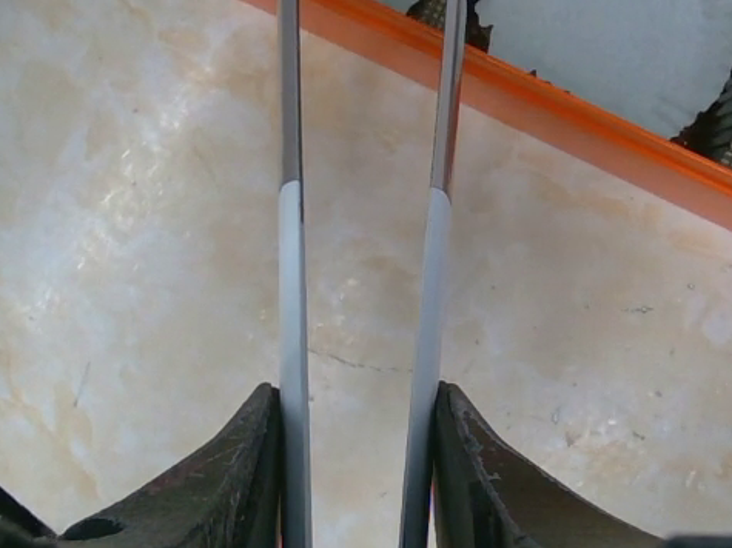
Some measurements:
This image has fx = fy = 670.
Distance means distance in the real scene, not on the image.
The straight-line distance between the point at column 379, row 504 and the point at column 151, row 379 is 11 cm.
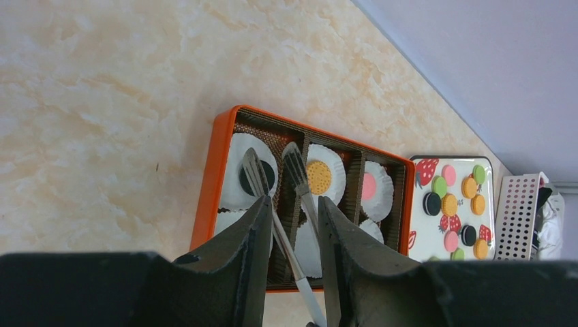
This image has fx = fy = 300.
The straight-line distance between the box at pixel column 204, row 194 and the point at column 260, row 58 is 20 cm.
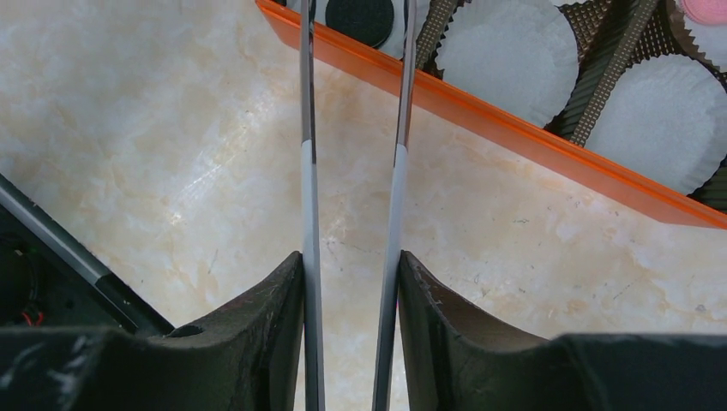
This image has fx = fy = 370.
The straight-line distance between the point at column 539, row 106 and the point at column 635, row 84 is 7 cm.
